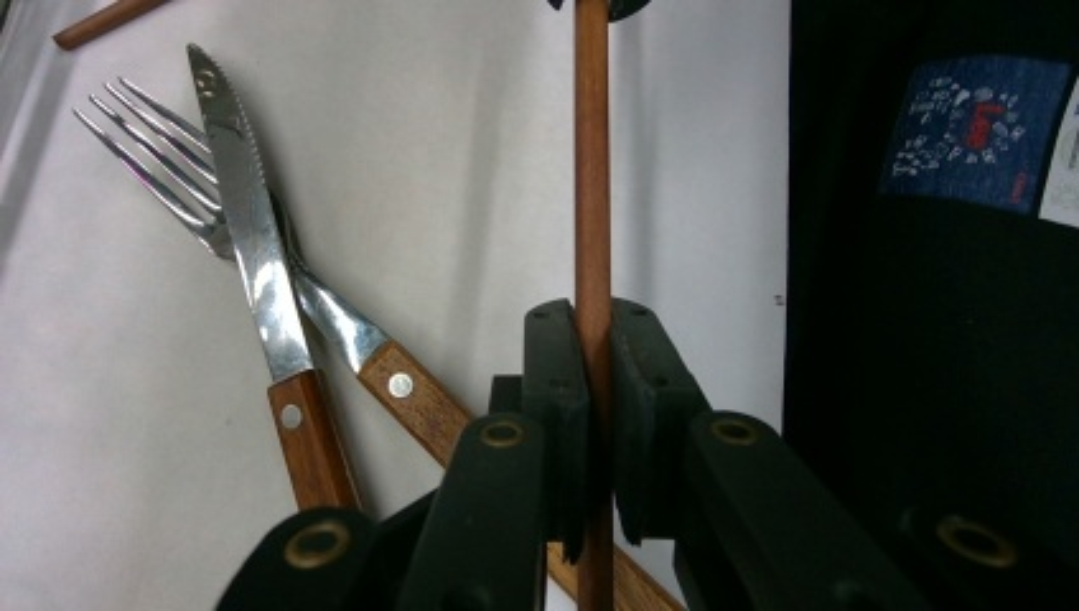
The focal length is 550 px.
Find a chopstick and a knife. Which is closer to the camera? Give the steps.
Chopstick: pixel (69, 34), depth ≈ 17.0 cm
Knife: pixel (319, 477), depth ≈ 12.9 cm
Depths: 12.9 < 17.0
Closer to the camera: knife
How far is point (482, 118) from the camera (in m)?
0.16
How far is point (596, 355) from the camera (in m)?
0.10
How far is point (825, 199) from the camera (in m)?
0.19
